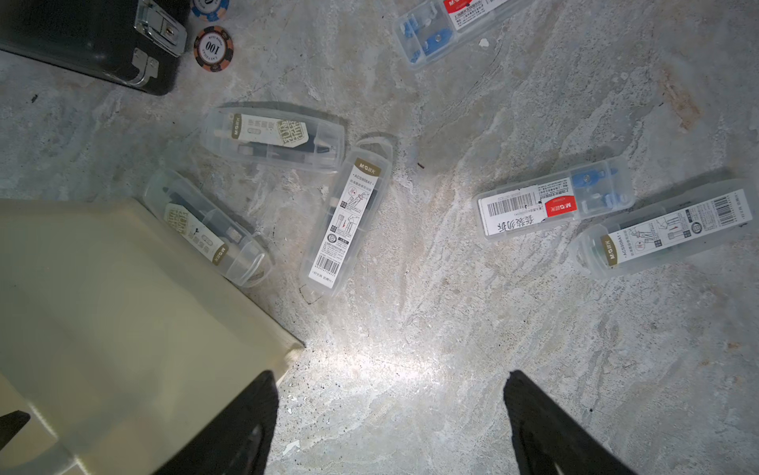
How wide must the gripper open to fit around the poker chip at (x=214, y=48)?
Answer: That'd be about 41 mm.
What is the depth value of the white label at (x=699, y=220)?
Answer: Roughly 219 mm from the viewpoint.
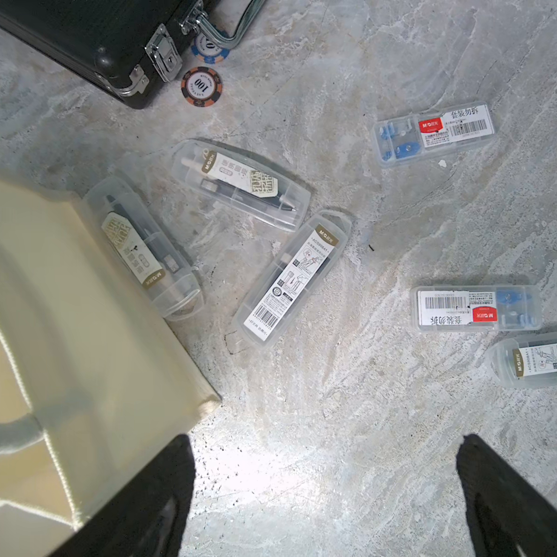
What is the depth value of the poker chip at (x=202, y=84)?
Answer: Roughly 322 mm from the viewpoint.
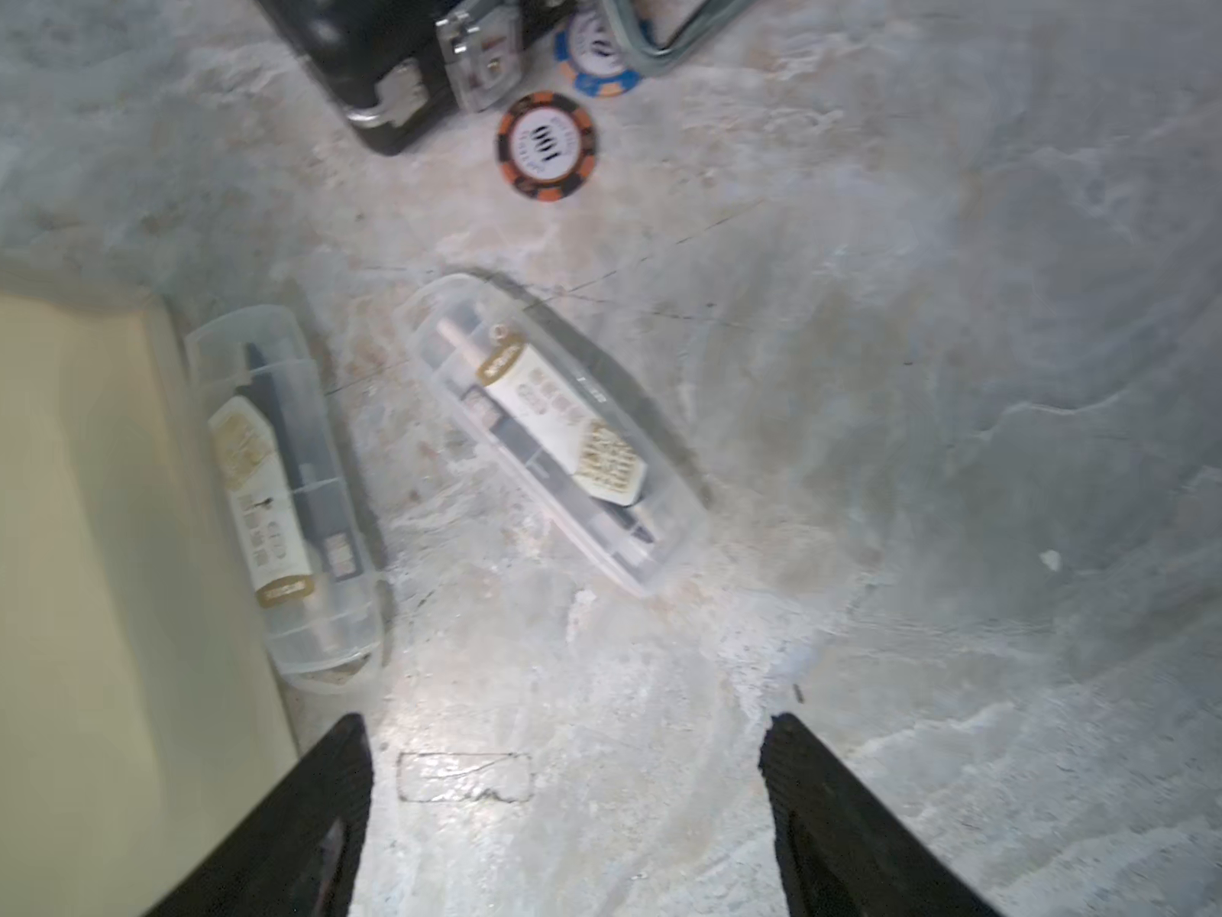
What is the depth value of the black briefcase?
Answer: Roughly 162 mm from the viewpoint.
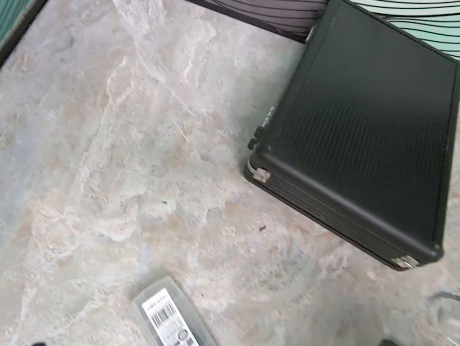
What is the depth value of the black briefcase at (x=350, y=148)?
Answer: Roughly 356 mm from the viewpoint.
